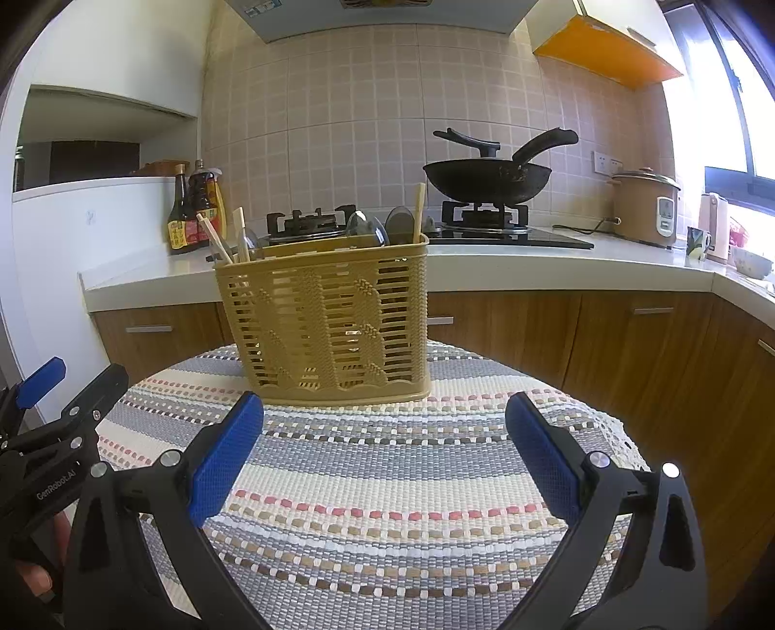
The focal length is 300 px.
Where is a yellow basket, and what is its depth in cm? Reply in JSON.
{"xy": [329, 318], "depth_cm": 23.8}
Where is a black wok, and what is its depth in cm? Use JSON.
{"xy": [477, 180], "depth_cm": 54.2}
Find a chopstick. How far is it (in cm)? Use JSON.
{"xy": [227, 259], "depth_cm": 22.6}
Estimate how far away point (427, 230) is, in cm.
49.2
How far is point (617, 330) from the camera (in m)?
0.43
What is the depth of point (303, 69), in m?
0.73
